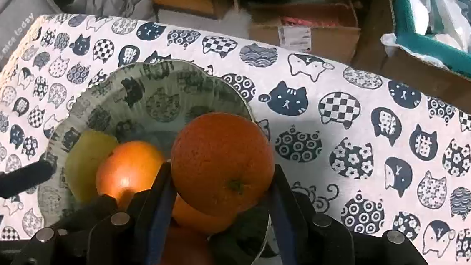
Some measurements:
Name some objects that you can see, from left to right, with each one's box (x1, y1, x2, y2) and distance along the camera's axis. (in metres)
1. yellow pear: [64, 129, 118, 203]; 0.222 m
2. cardboard box: [249, 1, 360, 63]; 0.533 m
3. white plastic bag: [380, 33, 447, 68]; 0.322 m

